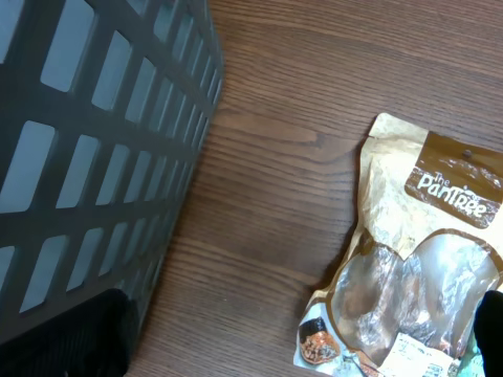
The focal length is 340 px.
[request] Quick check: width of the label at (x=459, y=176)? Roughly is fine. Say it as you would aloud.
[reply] Sixty-nine millimetres
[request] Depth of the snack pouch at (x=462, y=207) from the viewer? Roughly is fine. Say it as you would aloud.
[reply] Two hundred fifty-nine millimetres
